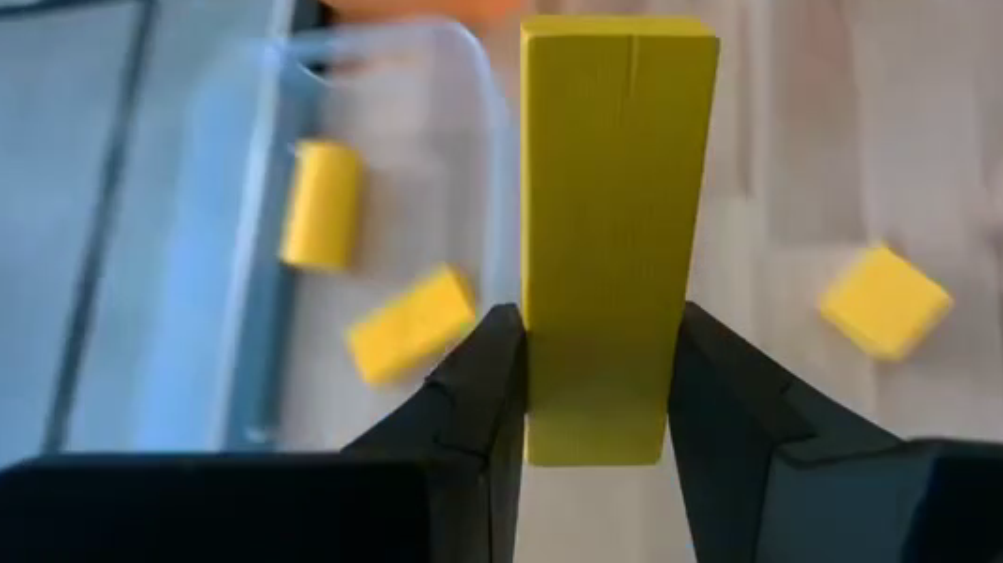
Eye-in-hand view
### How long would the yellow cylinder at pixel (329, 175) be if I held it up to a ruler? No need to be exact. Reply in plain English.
Roughly 6 centimetres.

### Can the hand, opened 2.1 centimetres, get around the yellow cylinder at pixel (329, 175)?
nope

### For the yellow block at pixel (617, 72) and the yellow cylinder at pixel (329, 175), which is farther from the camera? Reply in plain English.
Looks like the yellow cylinder.

